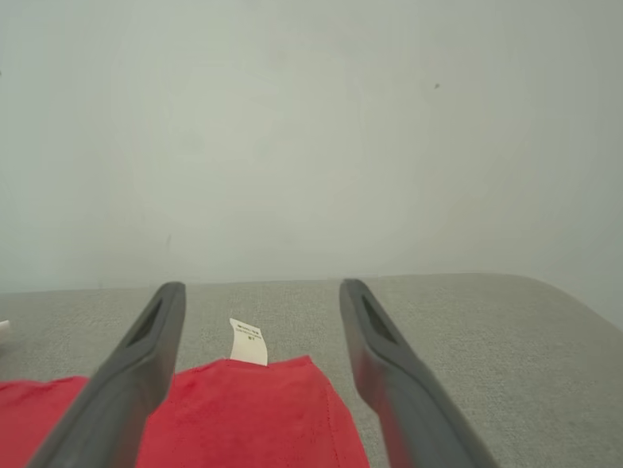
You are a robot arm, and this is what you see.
Quick check: how far is the point at [404, 220] from the point at [135, 103]? [centimeters]
Answer:
41.0
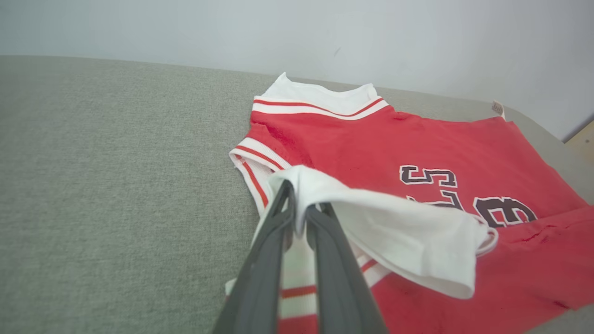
Quick check: how far is the point at [198, 233] from the point at [107, 244]? [centimeters]
Answer:
4.9
